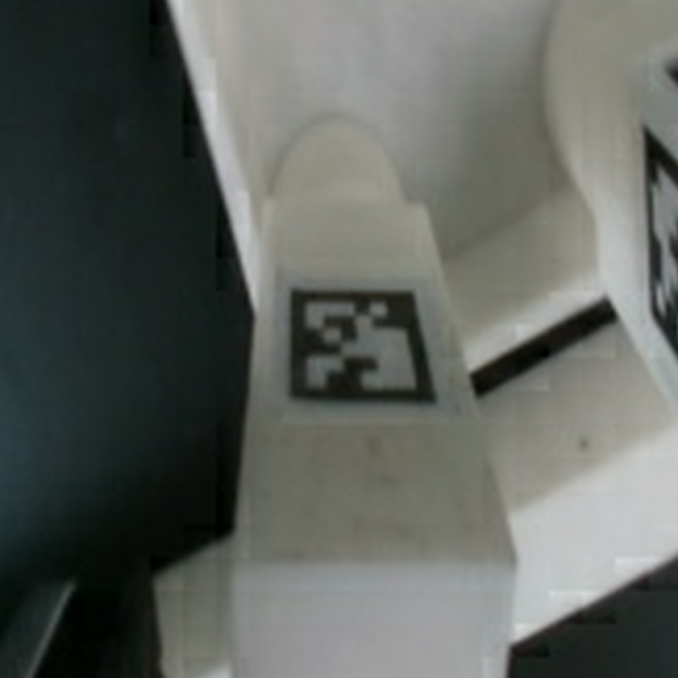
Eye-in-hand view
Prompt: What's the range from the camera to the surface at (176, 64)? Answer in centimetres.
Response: approx. 14.6 cm

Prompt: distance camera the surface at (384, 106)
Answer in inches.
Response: approx. 5.8 in

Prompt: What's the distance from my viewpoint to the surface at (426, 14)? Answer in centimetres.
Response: approx. 14.3 cm

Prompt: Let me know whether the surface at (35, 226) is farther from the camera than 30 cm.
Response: no

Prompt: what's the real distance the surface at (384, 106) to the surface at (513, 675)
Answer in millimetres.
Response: approx. 107 mm

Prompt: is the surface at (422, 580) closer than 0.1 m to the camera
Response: yes

